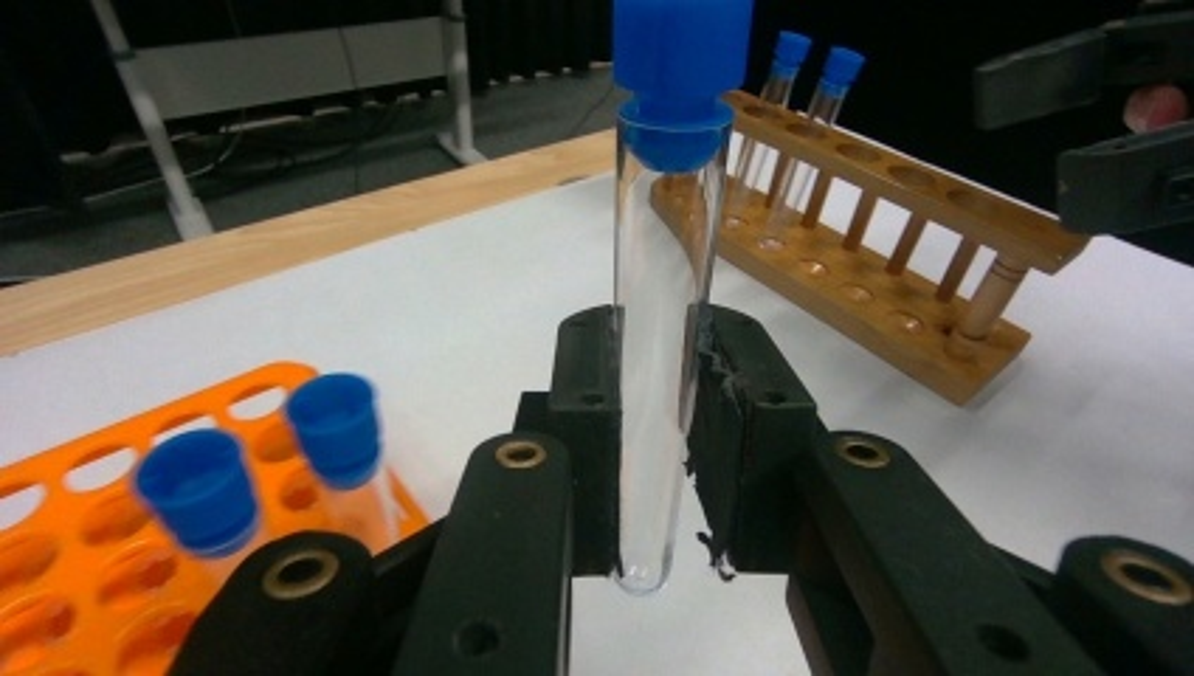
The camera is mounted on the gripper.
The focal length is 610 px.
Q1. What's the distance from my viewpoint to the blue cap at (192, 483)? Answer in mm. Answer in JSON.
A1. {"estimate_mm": 99}

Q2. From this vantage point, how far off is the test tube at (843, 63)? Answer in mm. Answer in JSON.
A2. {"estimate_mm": 297}

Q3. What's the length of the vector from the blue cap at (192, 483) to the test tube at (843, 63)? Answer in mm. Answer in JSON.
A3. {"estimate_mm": 314}

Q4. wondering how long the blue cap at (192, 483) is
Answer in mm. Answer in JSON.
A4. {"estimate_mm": 22}

